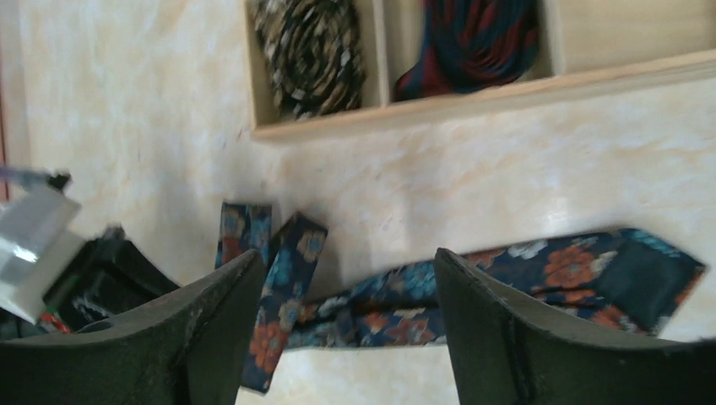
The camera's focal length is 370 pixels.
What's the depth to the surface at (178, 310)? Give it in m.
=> Close to 0.08 meters.
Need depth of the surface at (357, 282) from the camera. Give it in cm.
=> I'd estimate 32 centimeters.
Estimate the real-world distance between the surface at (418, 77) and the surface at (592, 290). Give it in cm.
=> Estimated: 20 centimeters.
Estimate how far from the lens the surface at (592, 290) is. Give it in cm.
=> 26 centimeters from the camera.
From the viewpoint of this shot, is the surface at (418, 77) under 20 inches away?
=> Yep
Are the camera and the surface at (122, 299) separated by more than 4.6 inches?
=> Yep
